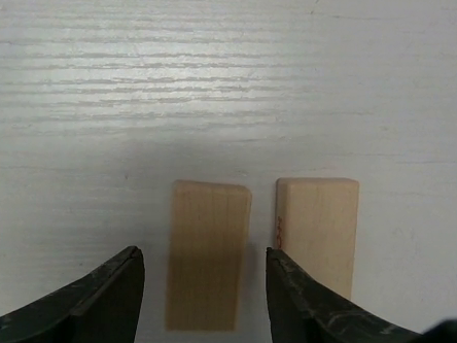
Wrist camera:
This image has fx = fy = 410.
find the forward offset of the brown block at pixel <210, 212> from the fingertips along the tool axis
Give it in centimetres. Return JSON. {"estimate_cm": 1.5}
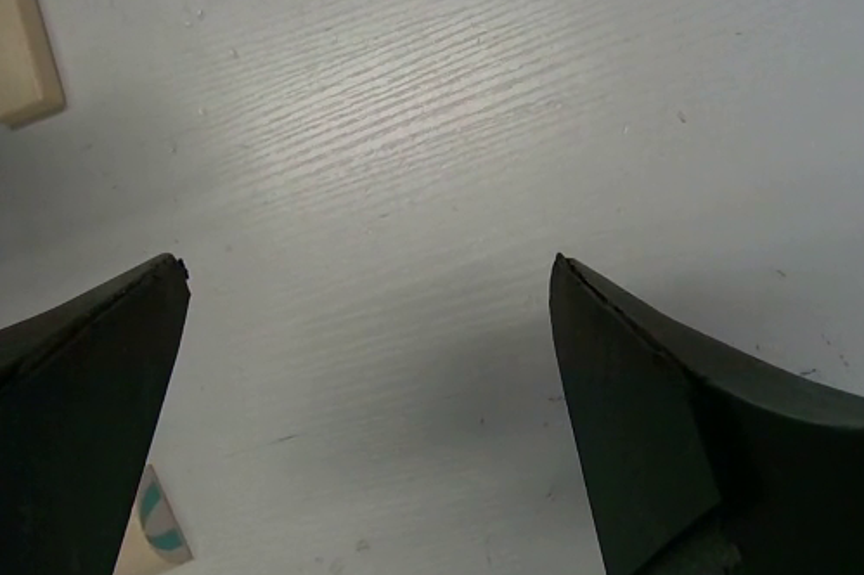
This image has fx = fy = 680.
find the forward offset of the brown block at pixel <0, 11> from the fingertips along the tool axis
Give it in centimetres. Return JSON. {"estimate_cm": 15.7}
